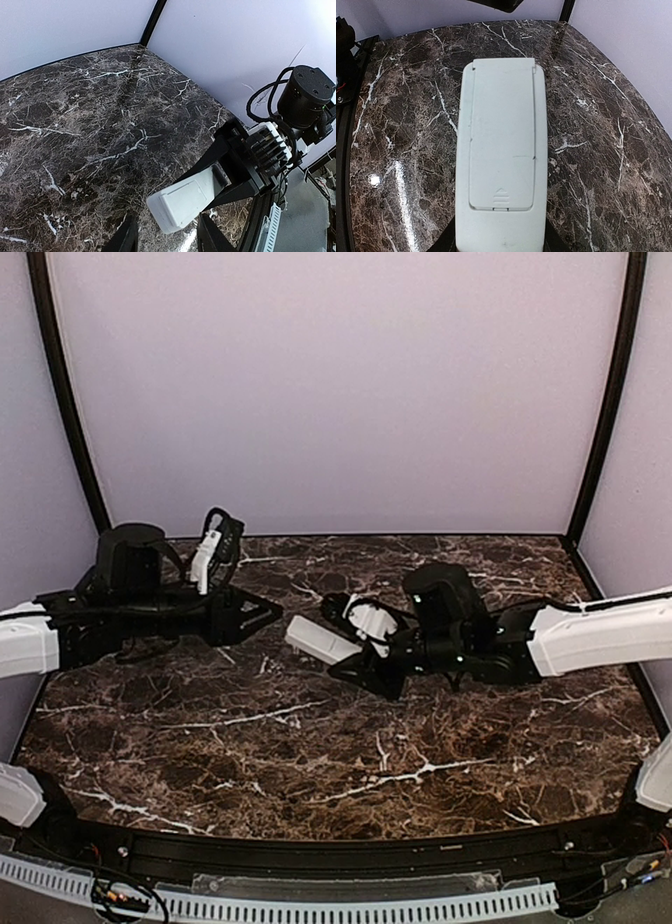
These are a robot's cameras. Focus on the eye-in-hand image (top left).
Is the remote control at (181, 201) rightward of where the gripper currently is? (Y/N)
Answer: Y
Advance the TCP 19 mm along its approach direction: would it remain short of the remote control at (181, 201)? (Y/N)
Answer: Y
